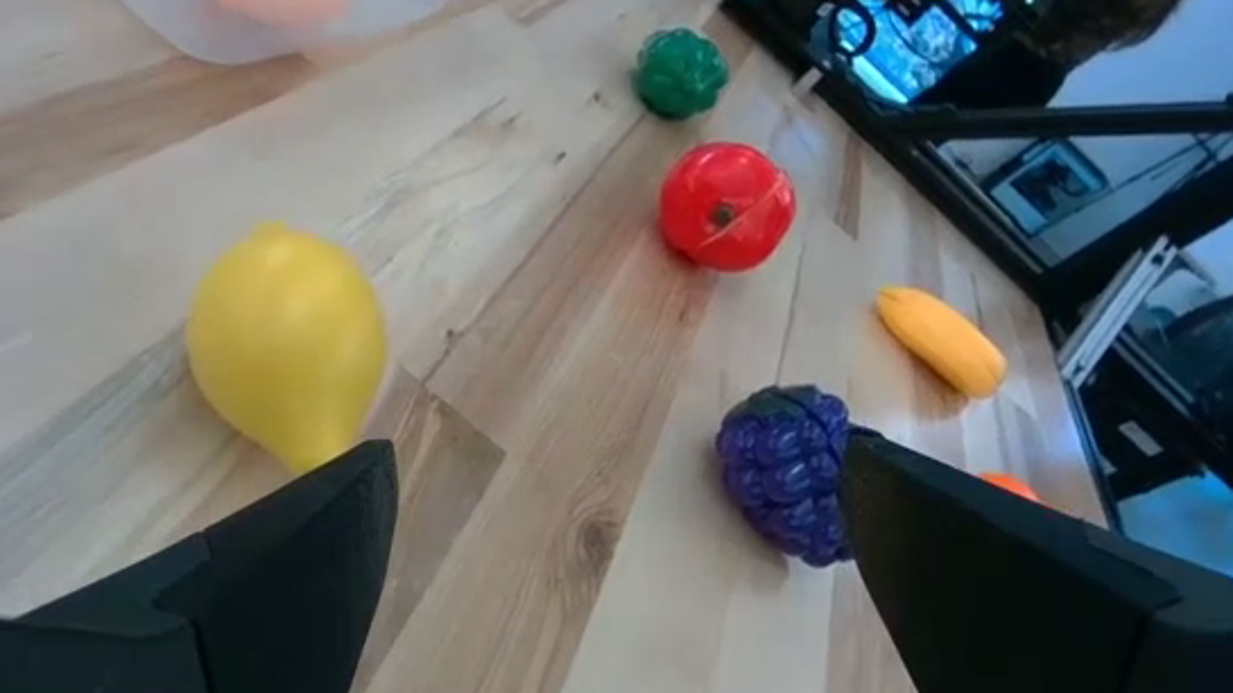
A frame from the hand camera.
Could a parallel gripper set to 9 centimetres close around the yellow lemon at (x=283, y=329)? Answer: yes
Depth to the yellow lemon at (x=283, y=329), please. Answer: 15.1 centimetres
